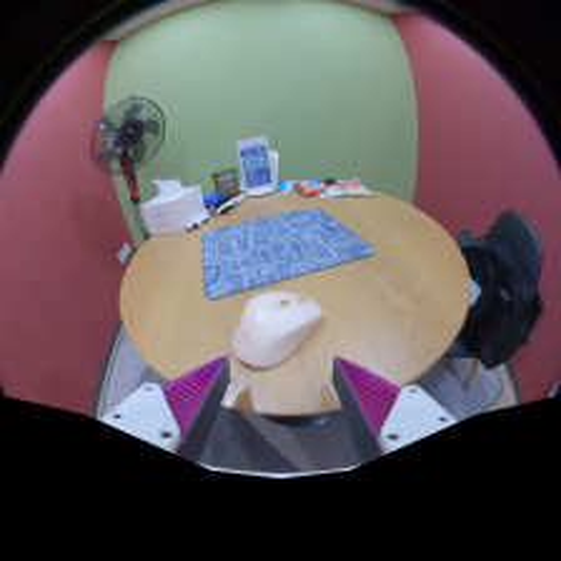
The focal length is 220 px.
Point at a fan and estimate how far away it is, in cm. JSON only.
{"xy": [131, 131], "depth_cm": 64.1}
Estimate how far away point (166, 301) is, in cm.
31.5
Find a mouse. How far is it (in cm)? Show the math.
Pixel: (274, 324)
Edges: (249, 301), (295, 347)
Span in the image = sqrt((295 - 249)^2 + (347 - 301)^2) = 65 px
Physical span ≈ 7.0 cm
Distance = focal length * physical span / span in the image = 220 * 7.0 / 65 = 23.7 cm
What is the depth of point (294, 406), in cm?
18.2
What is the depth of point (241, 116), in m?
1.095
